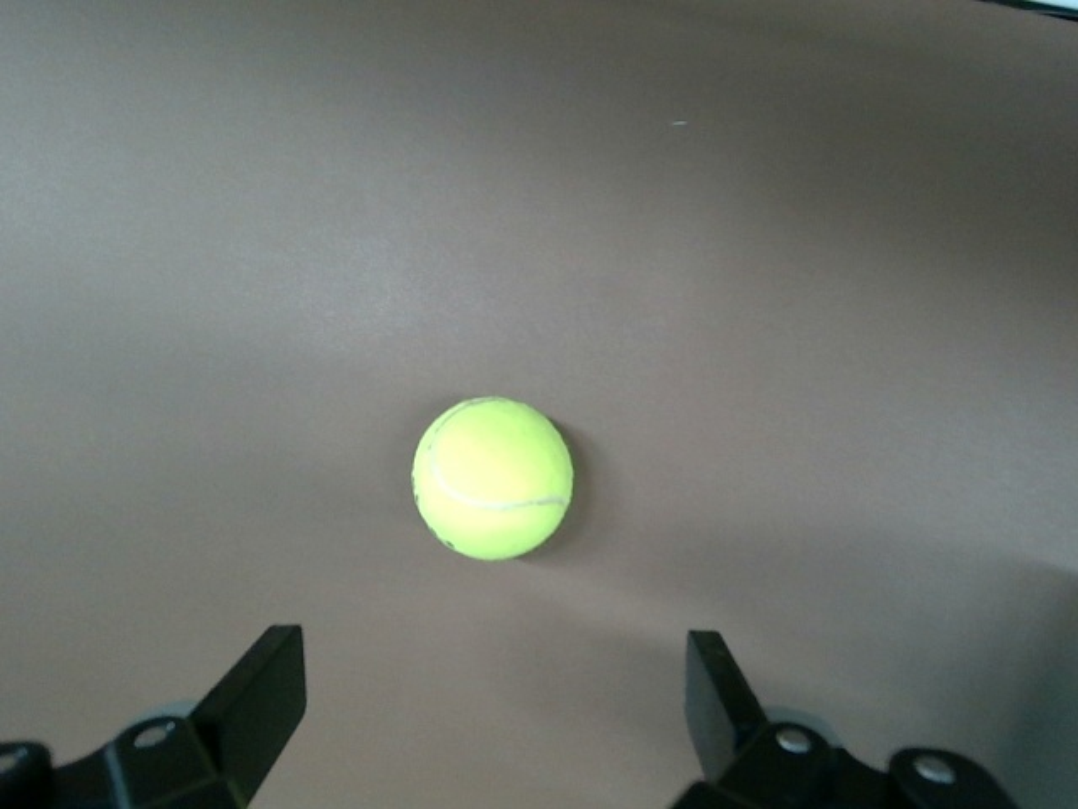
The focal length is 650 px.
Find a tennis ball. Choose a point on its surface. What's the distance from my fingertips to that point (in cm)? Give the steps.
Where the fingertips would meet: pixel (500, 644), depth: about 16.4 cm
Tennis ball: pixel (492, 471), depth: about 25.3 cm
Ahead = object depth - fingertip depth = 25.3 - 16.4 = 8.9 cm
Right of the fingertips: about -0.9 cm
Down from the fingertips: about -3.5 cm
Straight-line distance = sqrt(ahead^2 + right^2 + down^2) = sqrt(8.9^2 + (-0.9)^2 + (-3.5)^2) = 9.6 cm
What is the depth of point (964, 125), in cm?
28.2
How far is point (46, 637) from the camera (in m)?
0.334
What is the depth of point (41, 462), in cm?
33.6
